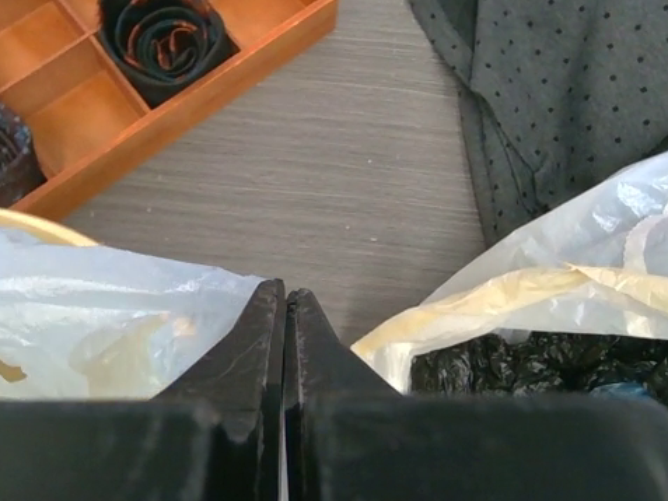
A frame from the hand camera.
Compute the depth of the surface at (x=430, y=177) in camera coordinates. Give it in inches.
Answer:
19.1 in
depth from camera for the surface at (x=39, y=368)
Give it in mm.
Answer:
170 mm
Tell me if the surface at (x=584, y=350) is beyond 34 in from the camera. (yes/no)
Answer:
no
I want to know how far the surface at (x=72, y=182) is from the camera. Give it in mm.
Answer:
418 mm
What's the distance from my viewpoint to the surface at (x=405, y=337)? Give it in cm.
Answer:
39.8 cm
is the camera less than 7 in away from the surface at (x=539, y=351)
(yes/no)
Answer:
no
